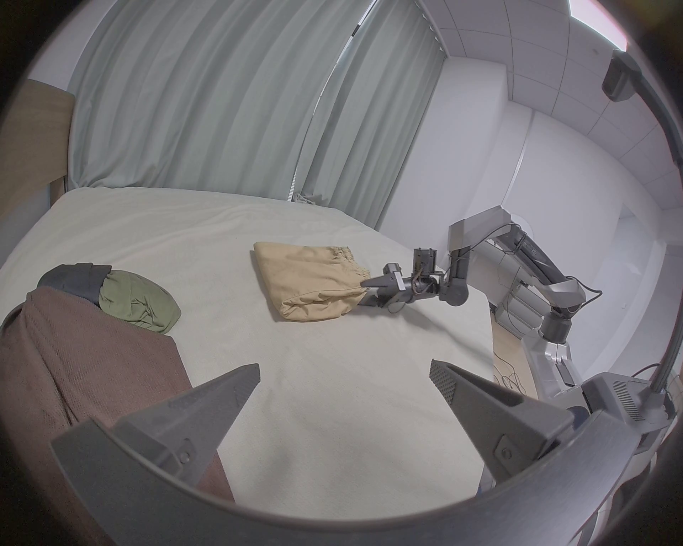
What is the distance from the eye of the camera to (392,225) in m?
2.24

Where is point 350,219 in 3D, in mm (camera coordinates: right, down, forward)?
(74, -448, 1489)

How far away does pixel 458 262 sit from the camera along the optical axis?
371mm

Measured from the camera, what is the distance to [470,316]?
602mm

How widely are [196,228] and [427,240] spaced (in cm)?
222.6

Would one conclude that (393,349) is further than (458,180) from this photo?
No

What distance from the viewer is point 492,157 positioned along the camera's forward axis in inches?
71.12

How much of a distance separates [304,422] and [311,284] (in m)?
0.23

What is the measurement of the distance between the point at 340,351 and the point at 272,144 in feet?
4.18

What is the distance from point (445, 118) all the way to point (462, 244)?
2391mm

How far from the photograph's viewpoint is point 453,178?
1794 mm

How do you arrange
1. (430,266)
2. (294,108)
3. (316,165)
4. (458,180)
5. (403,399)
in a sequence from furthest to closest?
(458,180) > (316,165) > (294,108) > (430,266) > (403,399)

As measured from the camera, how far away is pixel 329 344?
0.973ft

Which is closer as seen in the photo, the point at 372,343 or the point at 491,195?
the point at 372,343

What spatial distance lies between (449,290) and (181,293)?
538 mm

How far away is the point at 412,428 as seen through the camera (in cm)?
19.9

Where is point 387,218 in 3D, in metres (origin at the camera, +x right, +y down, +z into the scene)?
(0.590, -0.691, 2.247)

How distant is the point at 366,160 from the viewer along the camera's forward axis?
163.7cm

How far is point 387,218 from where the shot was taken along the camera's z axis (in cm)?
224.7

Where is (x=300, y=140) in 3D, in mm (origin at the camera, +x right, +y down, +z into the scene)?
(-287, -924, 1098)

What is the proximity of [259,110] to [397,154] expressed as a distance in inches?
60.38

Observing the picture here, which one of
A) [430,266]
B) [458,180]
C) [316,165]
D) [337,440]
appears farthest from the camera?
[458,180]

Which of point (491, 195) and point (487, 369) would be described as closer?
point (487, 369)
